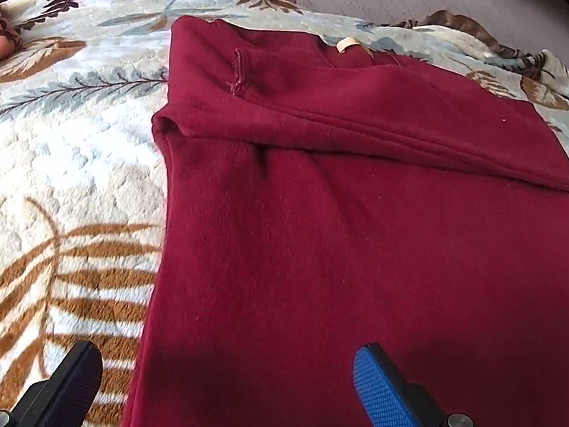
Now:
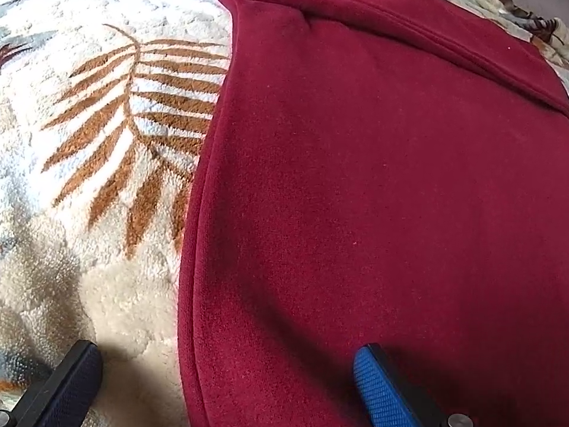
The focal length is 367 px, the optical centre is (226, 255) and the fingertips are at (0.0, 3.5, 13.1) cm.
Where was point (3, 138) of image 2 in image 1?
out of view
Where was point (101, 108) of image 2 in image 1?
[18, 357]
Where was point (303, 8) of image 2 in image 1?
[254, 141]
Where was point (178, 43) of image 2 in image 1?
[102, 231]
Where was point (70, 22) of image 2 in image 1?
out of view
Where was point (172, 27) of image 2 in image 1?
[100, 196]
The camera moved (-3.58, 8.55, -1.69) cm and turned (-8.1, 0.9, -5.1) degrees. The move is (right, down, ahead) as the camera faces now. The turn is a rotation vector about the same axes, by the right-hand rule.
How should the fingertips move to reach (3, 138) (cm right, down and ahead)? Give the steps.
In image 1: out of view, so can't triangulate
Depth ≈ 14.4 cm
Right of the camera ≈ -10.5 cm
Down from the camera ≈ -5.6 cm
From the fingertips = (right, down, depth) - fingertips = (-10.5, -5.6, 14.4) - (0.0, 3.5, 13.1) = (-10.5, -9.1, 1.3) cm
Between the fingers? no
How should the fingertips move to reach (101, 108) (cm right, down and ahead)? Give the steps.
In image 1: (18, 357)
Lens distortion: too large to triangulate
Depth ≈ 15.7 cm
Right of the camera ≈ -5.9 cm
Down from the camera ≈ -6.9 cm
From the fingertips = (right, down, depth) - fingertips = (-5.9, -6.9, 15.7) - (0.0, 3.5, 13.1) = (-5.9, -10.4, 2.6) cm
Between the fingers? no
